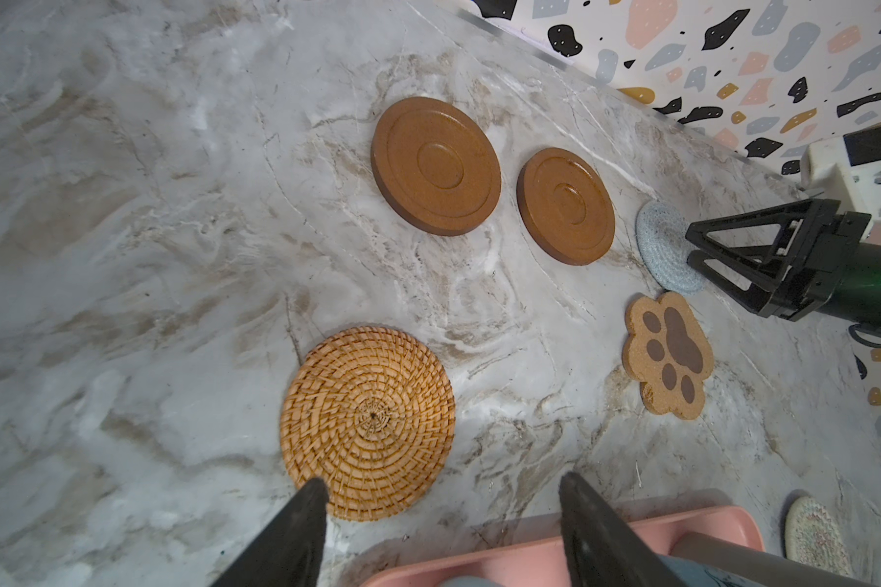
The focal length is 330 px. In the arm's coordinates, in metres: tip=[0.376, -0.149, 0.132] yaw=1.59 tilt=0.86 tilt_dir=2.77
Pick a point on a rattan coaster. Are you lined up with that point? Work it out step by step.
Rattan coaster: at (367, 417)
Spot straight below the gripper: (364, 454)
Gap right in the picture ≈ 0.000 m
Gap up in the picture ≈ 0.020 m
Picture right, in the arm's axes = (cos(yaw), sin(yaw)) = (cos(1.59), sin(1.59)) = (-0.019, 1.000)
Picture up, in the arm's axes = (-sin(yaw), cos(yaw)) = (-1.000, -0.019)
Move = gap right × picture right + gap up × picture up = 0.000 × (-0.019, 1.000) + 0.020 × (-1.000, -0.019) = (-0.020, 0.000) m
Goal = tip + move = (0.376, -0.149) + (-0.020, 0.000) = (0.356, -0.149) m
Length of the move = √((-0.020)² + 0.000²) = 0.02000 m
Lined up (within 0.02 m)? 0.02000 ≥ 0.02, so no
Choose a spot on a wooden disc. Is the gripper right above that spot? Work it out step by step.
Wooden disc: at (433, 157)
Spot straight below the gripper: (364, 454)
Gap right in the picture ≈ 0.039 m
Gap up in the picture ≈ 0.203 m
Picture right, in the arm's axes = (cos(yaw), sin(yaw)) = (cos(1.59), sin(1.59)) = (-0.019, 1.000)
Picture up, in the arm's axes = (-sin(yaw), cos(yaw)) = (-1.000, -0.019)
Move = gap right × picture right + gap up × picture up = 0.039 × (-0.019, 1.000) + 0.203 × (-1.000, -0.019) = (-0.204, 0.035) m
Goal = tip + move = (0.376, -0.149) + (-0.204, 0.035) = (0.172, -0.114) m
Length of the move = √((-0.204)² + 0.035²) = 0.207 m
Lined up (within 0.02 m)? 0.207 ≥ 0.02, so no
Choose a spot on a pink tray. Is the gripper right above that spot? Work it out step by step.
Pink tray: at (521, 565)
Spot straight below the gripper: (364, 454)
Gap right in the picture ≈ 0.110 m
Gap up in the picture ≈ -0.069 m
Picture right, in the arm's axes = (cos(yaw), sin(yaw)) = (cos(1.59), sin(1.59)) = (-0.019, 1.000)
Picture up, in the arm's axes = (-sin(yaw), cos(yaw)) = (-1.000, -0.019)
Move = gap right × picture right + gap up × picture up = 0.110 × (-0.019, 1.000) + (-0.069) × (-1.000, -0.019) = (0.067, 0.111) m
Goal = tip + move = (0.376, -0.149) + (0.067, 0.111) = (0.443, -0.038) m
Length of the move = √(0.067² + 0.111²) = 0.130 m
Lined up (within 0.02 m)? 0.130 ≥ 0.02, so no
